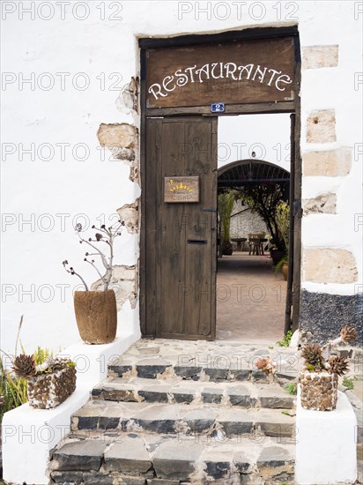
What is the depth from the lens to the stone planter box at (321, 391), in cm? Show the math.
Edge pixels: (319, 372), (319, 411)
Real span across the line of sight ≈ 22.6 cm
Span in pixels = 411 − 372 = 39 px
Focal length ≈ 490 px
Depth = focal length × real span ÷ span in pixels = 490 × 22.6 ÷ 39 = 283.9 cm
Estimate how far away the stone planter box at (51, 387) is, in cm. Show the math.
Edge pixels: (27, 387), (76, 387)
Real span across the line of sight ≈ 31.5 cm
Span in pixels = 76 − 27 = 49 px
Depth = focal length × real span ÷ span in pixels = 490 × 31.5 ÷ 49 = 315.0 cm
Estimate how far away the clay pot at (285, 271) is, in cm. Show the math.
Edge pixels: (285, 262), (285, 281)
Real span across the line of sight ≈ 34.7 cm
Span in pixels = 281 − 262 = 19 px
Depth = focal length × real span ÷ span in pixels = 490 × 34.7 ÷ 19 = 894.9 cm
